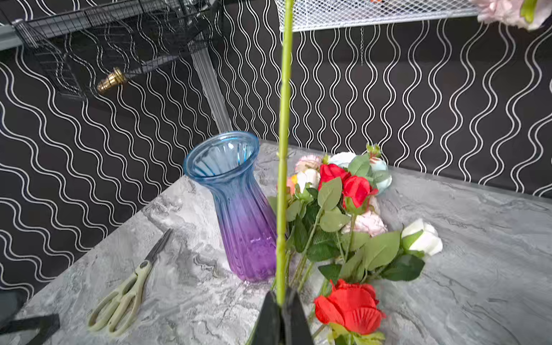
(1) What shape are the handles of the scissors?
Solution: Rounded loops
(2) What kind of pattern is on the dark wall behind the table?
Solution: White wavy lines
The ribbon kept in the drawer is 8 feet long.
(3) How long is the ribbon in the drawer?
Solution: The ribbon in the drawer is 8 feet long.
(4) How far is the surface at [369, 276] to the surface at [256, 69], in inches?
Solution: 21.9
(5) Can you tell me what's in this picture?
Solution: A glass vase, a pair of scissors and a bunch of flowers sit on a grey marbled surface, with a green stem held upright in front.
